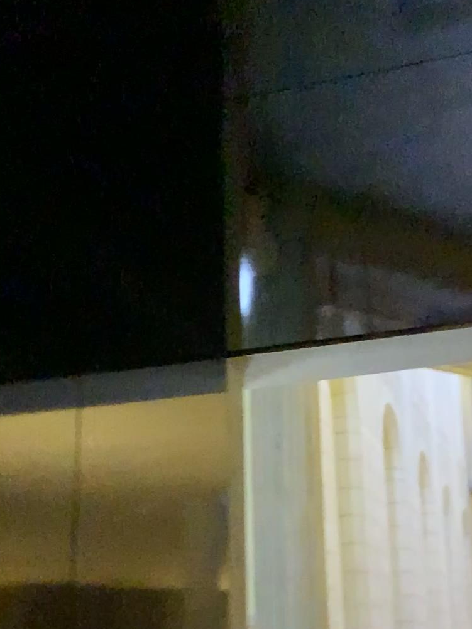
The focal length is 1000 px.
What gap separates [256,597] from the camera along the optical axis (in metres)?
2.81

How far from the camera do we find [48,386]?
74.0 inches

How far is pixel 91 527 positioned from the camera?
6.45 feet

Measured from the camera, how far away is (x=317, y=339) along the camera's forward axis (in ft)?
9.81

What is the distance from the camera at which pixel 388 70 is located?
1.70 m

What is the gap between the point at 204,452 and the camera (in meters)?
2.53

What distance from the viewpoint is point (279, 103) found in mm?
1854

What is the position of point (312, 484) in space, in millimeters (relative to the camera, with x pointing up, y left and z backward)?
(-512, -229, -2971)

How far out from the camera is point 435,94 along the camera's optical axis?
178 cm

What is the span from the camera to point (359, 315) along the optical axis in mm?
3044

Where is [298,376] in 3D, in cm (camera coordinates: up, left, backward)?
(-19, -19, -300)
